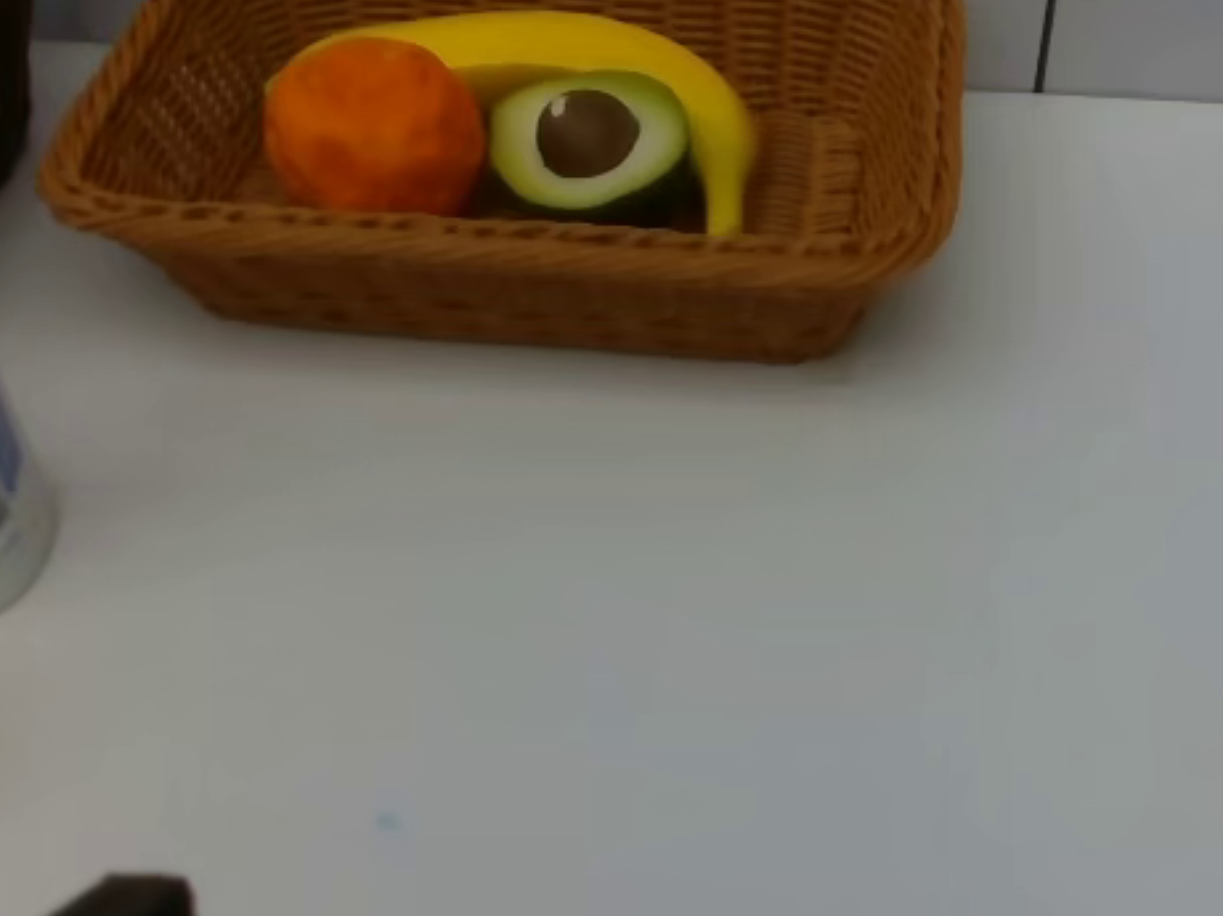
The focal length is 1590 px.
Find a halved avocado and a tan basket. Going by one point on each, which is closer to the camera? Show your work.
Halved avocado: at (587, 147), depth: about 55.6 cm
Tan basket: at (836, 41), depth: about 63.4 cm
Compare the depths: 55.6 < 63.4
Answer: halved avocado
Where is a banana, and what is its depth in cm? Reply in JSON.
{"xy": [500, 54], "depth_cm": 60.1}
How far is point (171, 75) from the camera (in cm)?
58.7
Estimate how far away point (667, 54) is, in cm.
60.2
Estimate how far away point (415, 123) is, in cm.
55.0
